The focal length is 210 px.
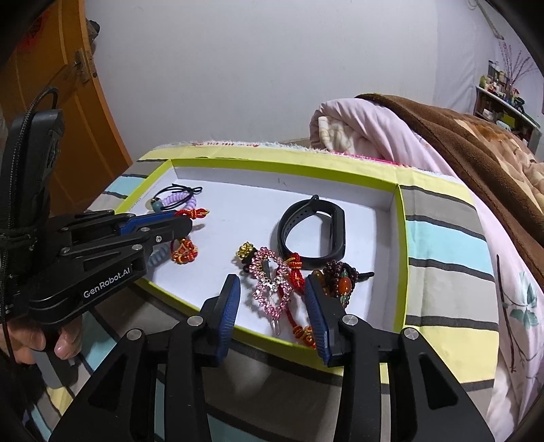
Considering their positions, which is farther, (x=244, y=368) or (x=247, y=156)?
(x=247, y=156)

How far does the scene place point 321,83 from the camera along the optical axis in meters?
0.956

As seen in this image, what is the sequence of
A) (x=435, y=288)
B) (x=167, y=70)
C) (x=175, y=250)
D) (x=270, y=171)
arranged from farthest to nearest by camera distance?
(x=167, y=70), (x=270, y=171), (x=175, y=250), (x=435, y=288)

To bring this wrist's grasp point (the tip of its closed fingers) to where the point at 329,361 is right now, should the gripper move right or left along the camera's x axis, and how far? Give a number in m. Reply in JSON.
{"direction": "right", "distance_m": 0.021}

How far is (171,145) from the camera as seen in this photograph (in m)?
0.373

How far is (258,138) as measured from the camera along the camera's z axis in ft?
3.889

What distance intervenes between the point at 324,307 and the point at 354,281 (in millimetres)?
45

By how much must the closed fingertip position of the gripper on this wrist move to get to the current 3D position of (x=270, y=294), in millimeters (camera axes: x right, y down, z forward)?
(-2, 9, 10)

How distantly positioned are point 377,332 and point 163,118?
1321 millimetres

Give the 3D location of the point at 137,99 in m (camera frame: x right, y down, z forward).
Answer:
(-0.768, -0.739, 0.849)

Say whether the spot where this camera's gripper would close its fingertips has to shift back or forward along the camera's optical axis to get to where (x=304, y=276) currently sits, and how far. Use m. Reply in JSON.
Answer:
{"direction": "forward", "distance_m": 0.024}

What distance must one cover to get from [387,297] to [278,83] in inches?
46.07

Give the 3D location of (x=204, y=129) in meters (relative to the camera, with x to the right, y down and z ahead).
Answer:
(-0.388, -0.578, 1.084)

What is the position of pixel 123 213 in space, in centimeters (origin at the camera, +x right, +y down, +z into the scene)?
(-12.8, -1.3, 15.0)

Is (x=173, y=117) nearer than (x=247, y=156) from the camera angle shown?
No

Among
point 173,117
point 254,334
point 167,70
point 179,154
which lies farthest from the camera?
point 173,117

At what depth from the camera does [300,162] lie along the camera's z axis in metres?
0.257

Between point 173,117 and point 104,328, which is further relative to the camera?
point 173,117

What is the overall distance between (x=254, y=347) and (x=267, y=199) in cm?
14.4

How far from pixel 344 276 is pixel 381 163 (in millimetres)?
197

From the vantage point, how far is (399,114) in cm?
36.5

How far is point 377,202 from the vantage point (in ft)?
0.608

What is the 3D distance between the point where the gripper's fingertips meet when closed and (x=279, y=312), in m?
0.022

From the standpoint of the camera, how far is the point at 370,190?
182 millimetres

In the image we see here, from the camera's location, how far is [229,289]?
103 mm

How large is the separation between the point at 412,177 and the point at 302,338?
0.228 meters

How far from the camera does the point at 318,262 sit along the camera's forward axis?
145 mm
